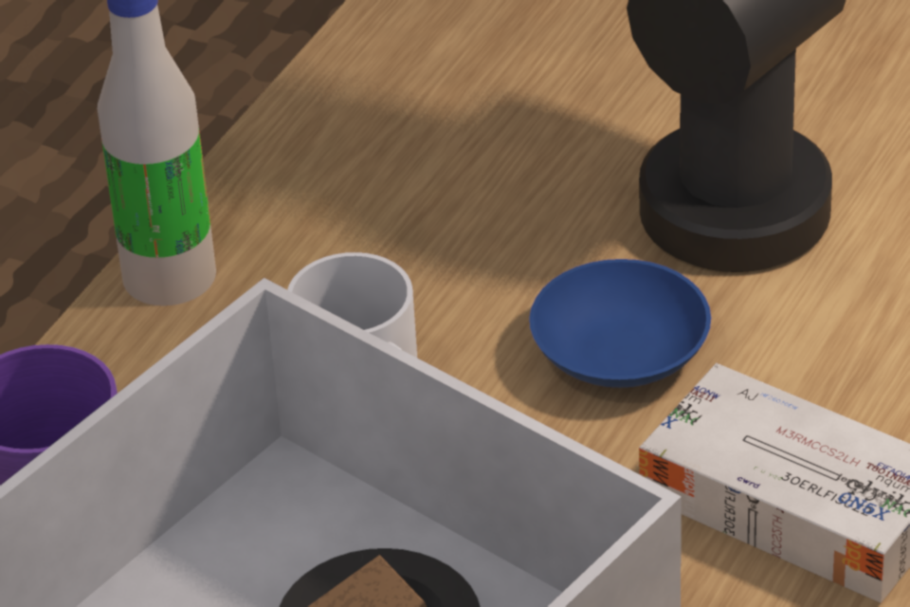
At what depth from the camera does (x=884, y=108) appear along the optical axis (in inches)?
85.29

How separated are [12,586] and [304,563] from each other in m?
0.175

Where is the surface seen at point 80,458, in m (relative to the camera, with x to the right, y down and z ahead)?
(-0.208, 0.086, 1.794)

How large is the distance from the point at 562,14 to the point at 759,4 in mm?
354

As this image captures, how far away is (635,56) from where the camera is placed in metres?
2.222

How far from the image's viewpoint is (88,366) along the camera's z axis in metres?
1.859

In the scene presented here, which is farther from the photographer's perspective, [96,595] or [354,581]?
[96,595]

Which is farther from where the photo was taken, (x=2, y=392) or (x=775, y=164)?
(x=775, y=164)

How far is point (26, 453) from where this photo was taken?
5.894ft

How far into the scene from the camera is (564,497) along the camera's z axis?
5.867 ft

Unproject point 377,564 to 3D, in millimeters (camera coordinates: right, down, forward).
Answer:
(-40, 135, 1674)

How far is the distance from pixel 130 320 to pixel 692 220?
1.179 ft

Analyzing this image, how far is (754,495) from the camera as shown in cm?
184.0

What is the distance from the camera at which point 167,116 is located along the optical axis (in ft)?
6.419

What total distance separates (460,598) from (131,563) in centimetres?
20.2

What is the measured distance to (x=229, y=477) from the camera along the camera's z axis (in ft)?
6.307

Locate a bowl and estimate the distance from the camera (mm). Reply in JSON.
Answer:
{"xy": [620, 321], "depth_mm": 2011}

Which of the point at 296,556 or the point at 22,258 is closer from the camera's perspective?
the point at 296,556
